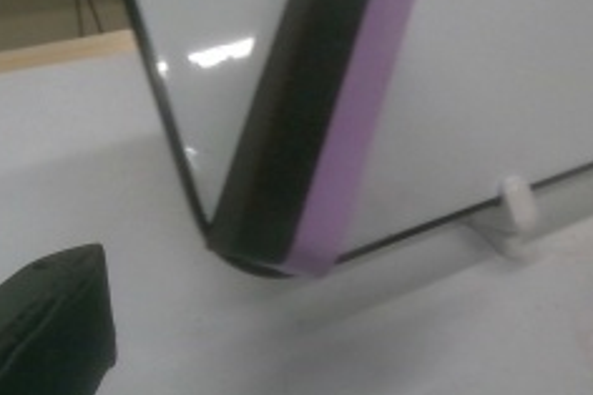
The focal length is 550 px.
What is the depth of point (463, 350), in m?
0.201
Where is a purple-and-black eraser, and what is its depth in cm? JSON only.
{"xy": [287, 200], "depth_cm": 14.5}
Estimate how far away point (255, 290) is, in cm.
22.3
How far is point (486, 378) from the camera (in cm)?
19.3
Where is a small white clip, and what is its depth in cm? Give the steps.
Location: (506, 222)
Opposite edges: (492, 246), (533, 198)
Size in pixels = √((533 − 492)² + (246 − 198)²) = 63 px
Physical size ≈ 2.7 cm
Depth = focal length × physical size / size in pixels = 550 × 2.7 / 63 = 23.6 cm
